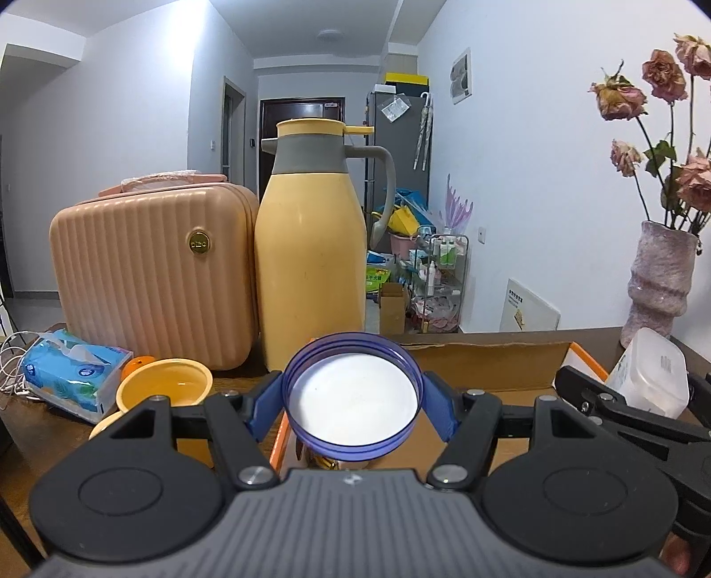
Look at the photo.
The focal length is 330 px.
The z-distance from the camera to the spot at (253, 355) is 0.456 metres.
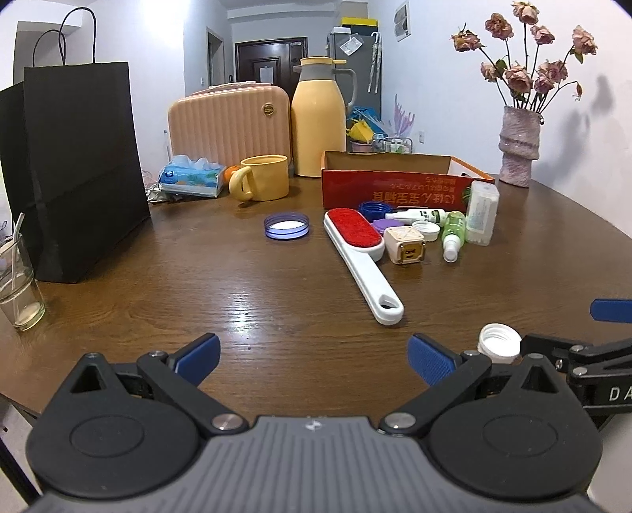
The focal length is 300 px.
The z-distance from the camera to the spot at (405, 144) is 2.070 metres.
